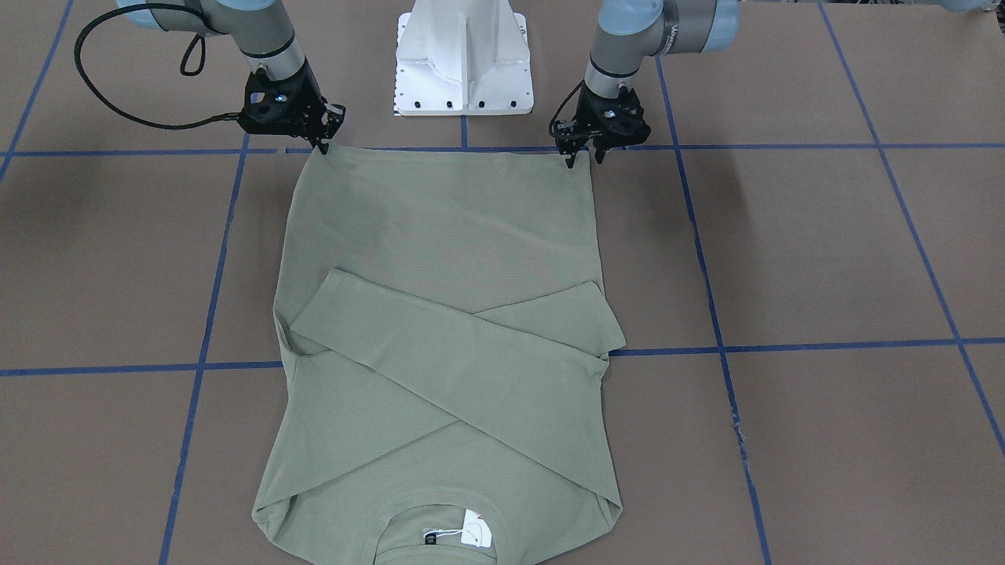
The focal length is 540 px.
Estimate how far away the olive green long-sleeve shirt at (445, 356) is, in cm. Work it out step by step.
Edges: (276, 356), (614, 356)
Actual span ≈ 51.0 cm
Span in the image = 614 − 276 = 338 px
Depth = focal length × actual span / span in the image = 540 × 51.0 / 338 = 81.5 cm
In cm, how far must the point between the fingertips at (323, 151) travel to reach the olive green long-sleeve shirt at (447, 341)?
39.0
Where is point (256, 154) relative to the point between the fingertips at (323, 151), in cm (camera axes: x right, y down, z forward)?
-13.8, -0.9, 5.4
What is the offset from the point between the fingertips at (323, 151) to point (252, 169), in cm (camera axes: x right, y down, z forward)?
-14.2, 1.9, 4.7
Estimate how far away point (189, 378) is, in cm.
80.9
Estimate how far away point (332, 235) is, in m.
0.91
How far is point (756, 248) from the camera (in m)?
0.94
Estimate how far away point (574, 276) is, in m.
0.90
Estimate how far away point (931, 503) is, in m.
0.78
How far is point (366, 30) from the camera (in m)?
1.12
